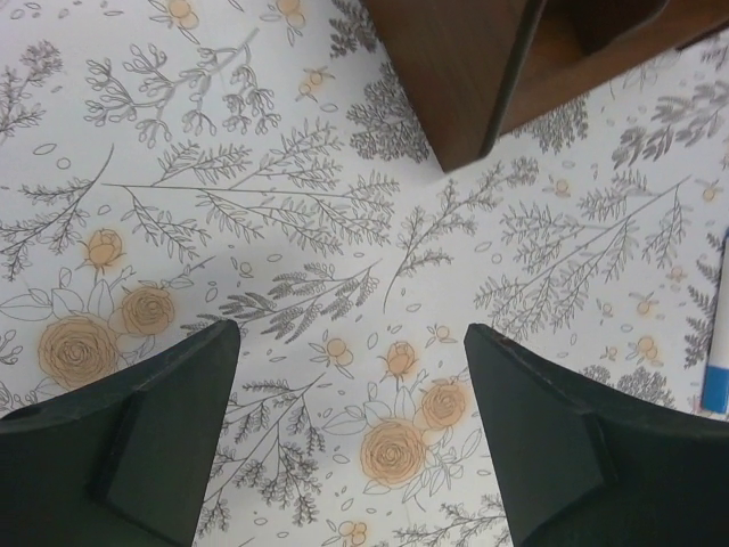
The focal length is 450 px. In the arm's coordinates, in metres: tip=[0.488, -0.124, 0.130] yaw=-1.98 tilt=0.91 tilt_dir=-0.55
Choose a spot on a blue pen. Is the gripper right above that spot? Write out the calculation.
Blue pen: at (714, 398)
Going straight down, the gripper lands at: (318, 313)
Offset right in the image ≈ 0.259 m
Offset up in the image ≈ -0.055 m
Image right, in the arm's axes = (cos(yaw), sin(yaw)) = (cos(-1.98), sin(-1.98)) = (-0.398, -0.917)
Image up, in the arm's axes = (-sin(yaw), cos(yaw)) = (0.917, -0.398)
Move = offset right * image right + offset up * image up = 0.259 * (-0.398, -0.917) + (-0.055) * (0.917, -0.398) = (-0.154, -0.216) m
New position = tip + move = (0.488, -0.124) + (-0.154, -0.216) = (0.334, -0.340) m
Length of the move = sqrt((-0.154)^2 + (-0.216)^2) = 0.265 m
Lined up (within 0.02 m)? 0.265 >= 0.02, so no
